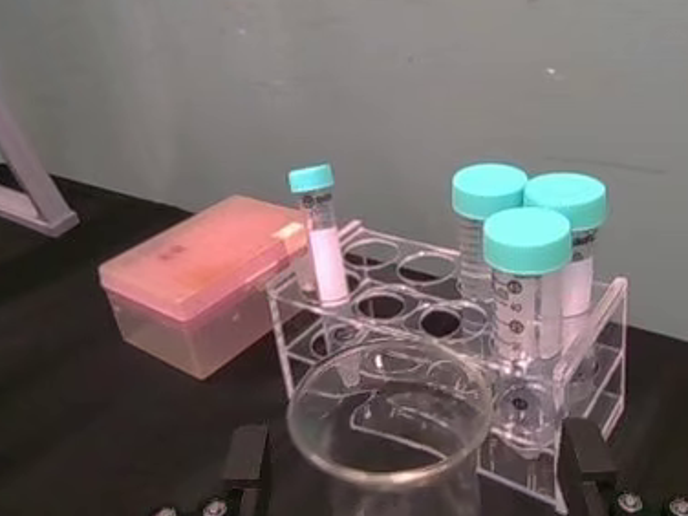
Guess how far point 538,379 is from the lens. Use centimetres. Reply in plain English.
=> In camera coordinates, point 538,379 has a depth of 29.3 centimetres.
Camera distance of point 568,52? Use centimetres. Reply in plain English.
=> Point 568,52 has a depth from the camera of 64.5 centimetres.
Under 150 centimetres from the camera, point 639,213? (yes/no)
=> Yes.
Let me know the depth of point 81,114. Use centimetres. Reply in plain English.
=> Point 81,114 sits 120.6 centimetres from the camera.
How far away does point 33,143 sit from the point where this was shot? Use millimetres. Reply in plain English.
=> Point 33,143 is at a depth of 1352 millimetres.
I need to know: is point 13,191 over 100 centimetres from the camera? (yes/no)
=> No.
